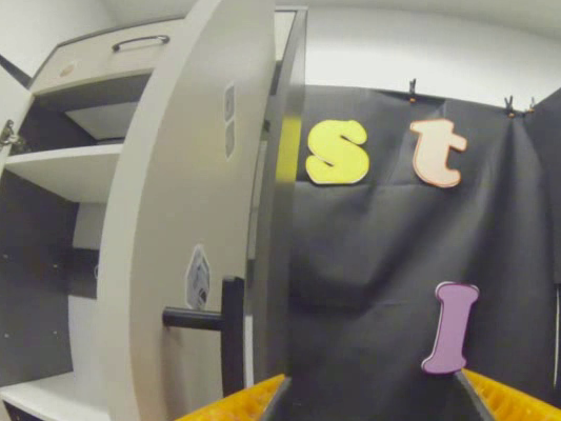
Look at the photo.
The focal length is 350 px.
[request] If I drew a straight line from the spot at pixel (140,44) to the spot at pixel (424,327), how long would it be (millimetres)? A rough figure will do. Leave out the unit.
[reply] 961
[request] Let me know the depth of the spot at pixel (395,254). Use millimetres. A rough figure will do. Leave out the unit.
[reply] 838
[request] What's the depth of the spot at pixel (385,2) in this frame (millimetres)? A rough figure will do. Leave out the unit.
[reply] 1209
